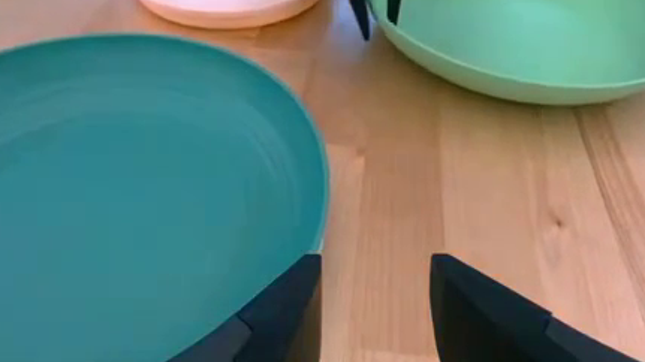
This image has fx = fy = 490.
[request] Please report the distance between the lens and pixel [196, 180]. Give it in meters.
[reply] Roughly 0.279 m
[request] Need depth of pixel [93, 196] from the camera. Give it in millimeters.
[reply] Roughly 270 mm
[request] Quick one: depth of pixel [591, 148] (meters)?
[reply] Roughly 0.319 m
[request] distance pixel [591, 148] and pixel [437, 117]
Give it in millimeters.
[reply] Roughly 104 mm
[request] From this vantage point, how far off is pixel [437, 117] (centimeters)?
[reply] Roughly 33.5 cm
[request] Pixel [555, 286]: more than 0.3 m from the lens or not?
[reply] No
